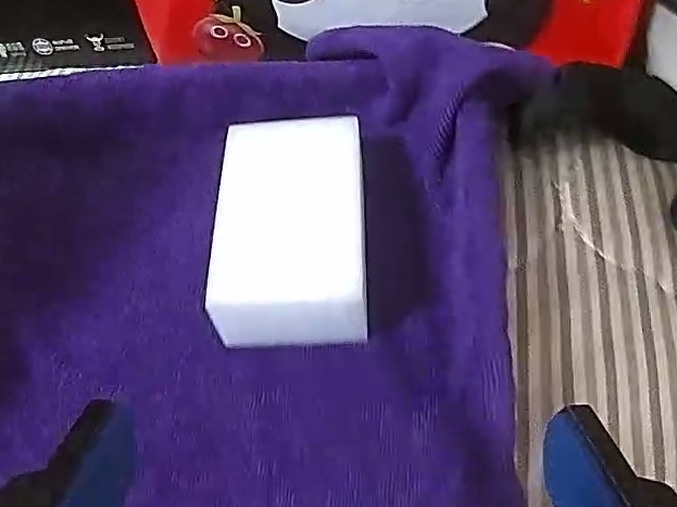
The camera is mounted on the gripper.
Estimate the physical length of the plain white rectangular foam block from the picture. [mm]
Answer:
about 82 millimeters
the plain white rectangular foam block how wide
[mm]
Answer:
about 50 millimeters
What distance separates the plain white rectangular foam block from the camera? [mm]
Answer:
about 208 millimeters
